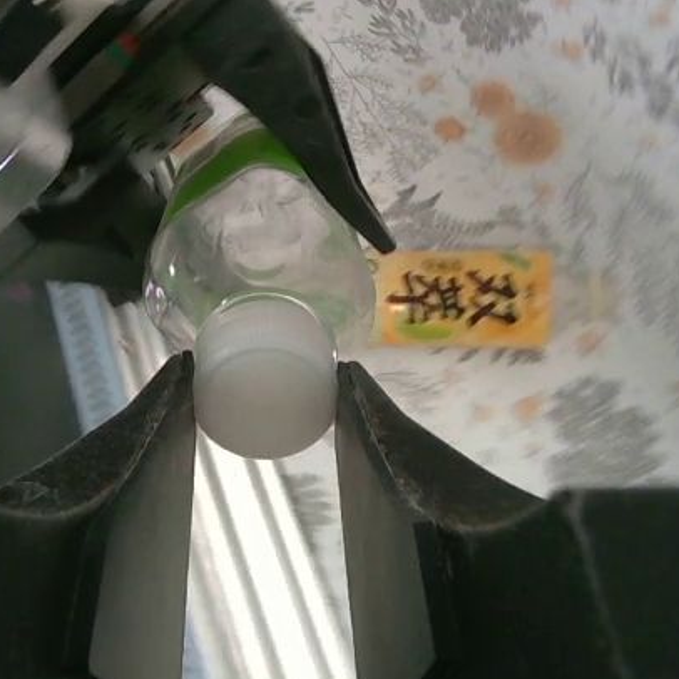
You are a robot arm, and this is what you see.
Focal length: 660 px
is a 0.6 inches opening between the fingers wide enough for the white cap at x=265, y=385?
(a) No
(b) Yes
a
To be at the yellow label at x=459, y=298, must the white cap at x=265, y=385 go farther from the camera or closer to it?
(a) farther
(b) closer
a
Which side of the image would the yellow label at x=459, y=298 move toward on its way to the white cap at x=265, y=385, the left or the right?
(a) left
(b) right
a
